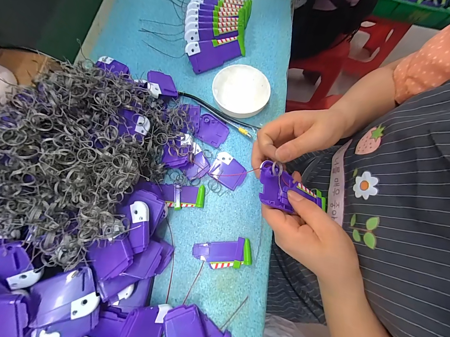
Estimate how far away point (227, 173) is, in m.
0.333
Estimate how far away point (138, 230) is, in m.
0.239
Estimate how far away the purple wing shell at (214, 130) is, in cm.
35.4
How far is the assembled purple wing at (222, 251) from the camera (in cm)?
29.8
